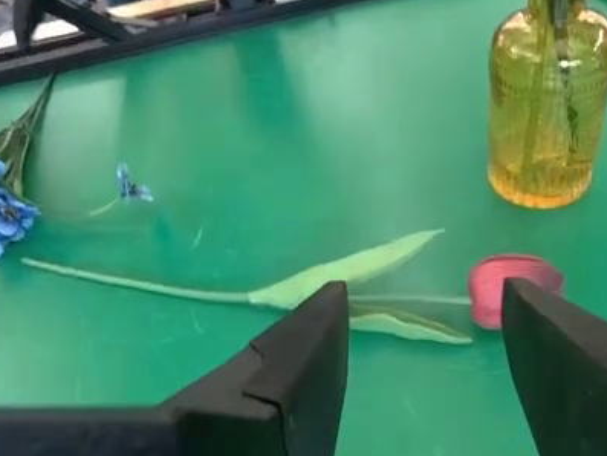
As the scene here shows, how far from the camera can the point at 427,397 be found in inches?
8.71

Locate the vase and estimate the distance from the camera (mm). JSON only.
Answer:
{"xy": [552, 94], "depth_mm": 226}

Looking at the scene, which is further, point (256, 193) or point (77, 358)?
point (256, 193)

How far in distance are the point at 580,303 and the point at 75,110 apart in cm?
47.6

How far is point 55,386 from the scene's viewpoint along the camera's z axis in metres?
0.28

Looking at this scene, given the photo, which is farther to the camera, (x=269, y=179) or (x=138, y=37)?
(x=138, y=37)

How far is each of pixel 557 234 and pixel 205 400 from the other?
259 mm

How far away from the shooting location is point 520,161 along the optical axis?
263 millimetres

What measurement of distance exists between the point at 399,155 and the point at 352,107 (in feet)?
0.26

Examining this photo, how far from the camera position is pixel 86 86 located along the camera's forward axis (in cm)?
54.5

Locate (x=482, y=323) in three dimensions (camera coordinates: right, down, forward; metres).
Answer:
(0.086, 0.046, 0.228)

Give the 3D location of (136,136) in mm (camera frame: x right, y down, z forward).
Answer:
(-141, -79, 447)

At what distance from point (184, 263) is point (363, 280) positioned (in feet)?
0.39

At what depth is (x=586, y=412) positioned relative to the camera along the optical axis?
0.07m

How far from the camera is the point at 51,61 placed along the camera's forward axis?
1.909 ft

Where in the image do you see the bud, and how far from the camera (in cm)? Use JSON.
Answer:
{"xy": [488, 282], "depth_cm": 22.3}

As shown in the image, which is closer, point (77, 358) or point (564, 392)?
point (564, 392)

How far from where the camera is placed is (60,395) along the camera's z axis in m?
0.27

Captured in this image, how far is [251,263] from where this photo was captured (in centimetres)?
30.7
